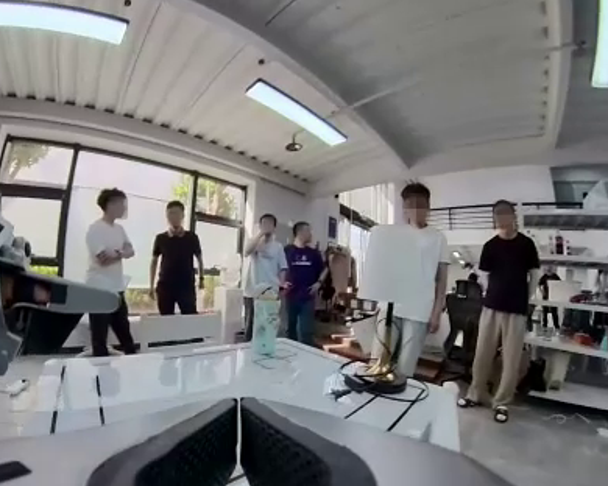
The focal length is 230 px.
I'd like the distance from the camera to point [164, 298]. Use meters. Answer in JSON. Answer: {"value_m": 1.959}
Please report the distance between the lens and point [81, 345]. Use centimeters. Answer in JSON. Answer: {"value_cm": 164.8}
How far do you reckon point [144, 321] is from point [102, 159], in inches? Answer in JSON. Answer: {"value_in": 121.0}
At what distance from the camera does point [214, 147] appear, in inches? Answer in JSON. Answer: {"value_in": 127.1}
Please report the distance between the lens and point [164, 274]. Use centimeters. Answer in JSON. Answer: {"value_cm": 197.9}
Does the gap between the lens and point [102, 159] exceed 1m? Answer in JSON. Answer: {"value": true}
